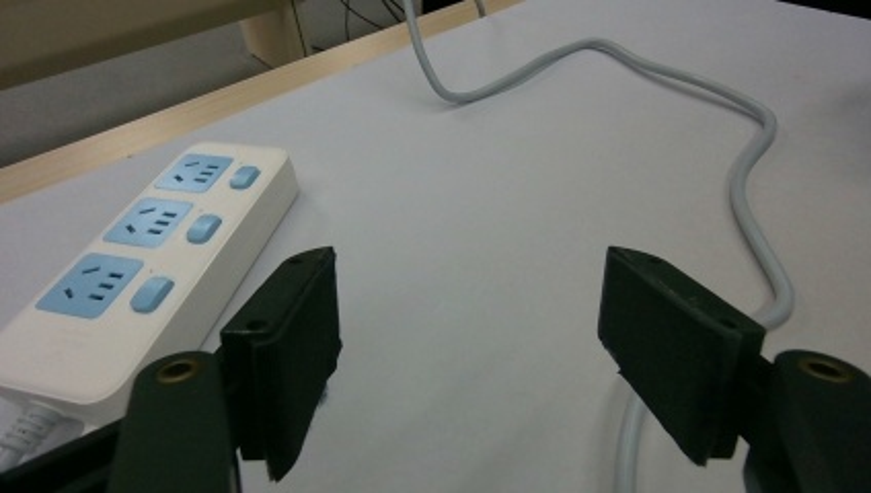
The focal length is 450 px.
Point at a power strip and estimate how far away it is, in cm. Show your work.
Pixel: (128, 309)
Edge pixels: (38, 399), (286, 154)
Apparent size = sqrt((286 - 38)^2 + (399 - 154)^2) = 349 px
Real size ≈ 16.2 cm
Distance = focal length * real size / apparent size = 450 * 16.2 / 349 = 20.9 cm
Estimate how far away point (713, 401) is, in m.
0.070
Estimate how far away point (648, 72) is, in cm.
39.1
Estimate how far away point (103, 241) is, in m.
0.222
